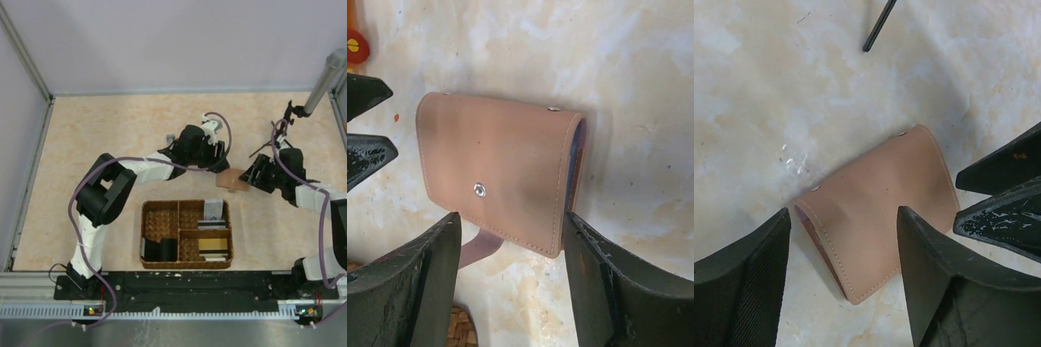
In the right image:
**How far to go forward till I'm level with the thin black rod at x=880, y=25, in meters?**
It's 0.128 m.

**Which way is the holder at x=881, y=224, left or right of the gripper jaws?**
Hmm, right.

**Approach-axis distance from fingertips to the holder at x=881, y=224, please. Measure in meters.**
0.018 m or so.

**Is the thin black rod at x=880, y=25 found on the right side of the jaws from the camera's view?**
yes

